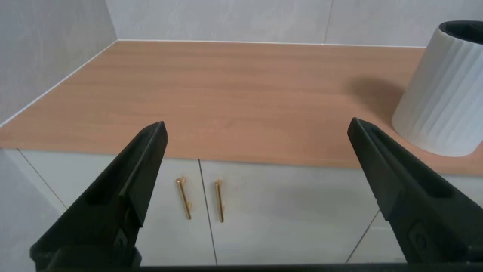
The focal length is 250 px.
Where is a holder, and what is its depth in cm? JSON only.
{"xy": [444, 87], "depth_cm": 39.4}
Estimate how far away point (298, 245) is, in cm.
71.4
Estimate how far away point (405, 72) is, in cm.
72.1
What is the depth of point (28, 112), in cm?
56.2
